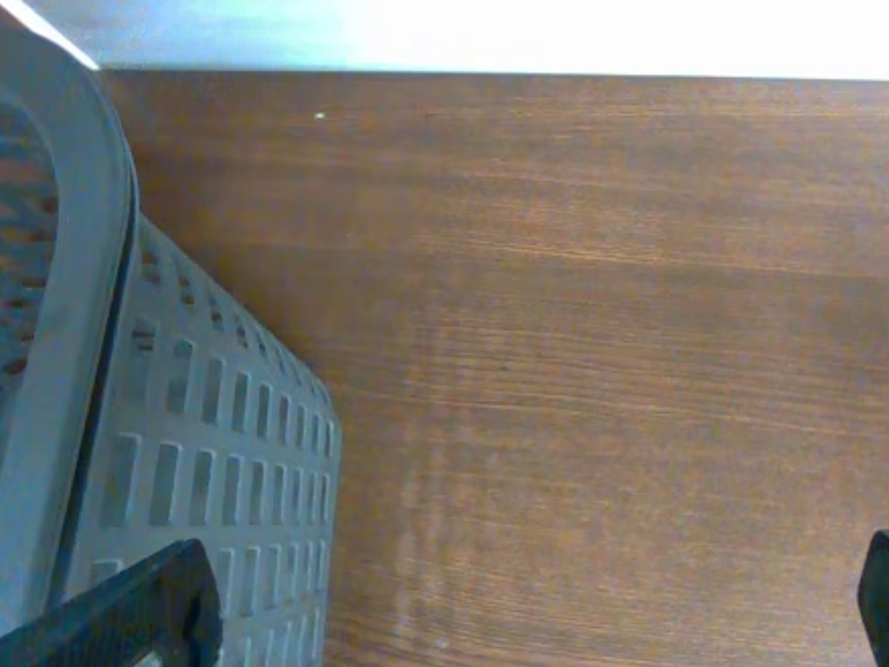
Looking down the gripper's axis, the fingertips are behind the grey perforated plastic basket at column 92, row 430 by 68 mm.
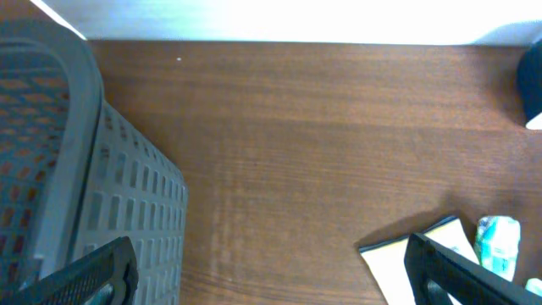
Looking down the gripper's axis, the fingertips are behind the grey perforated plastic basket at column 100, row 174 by 104 mm.
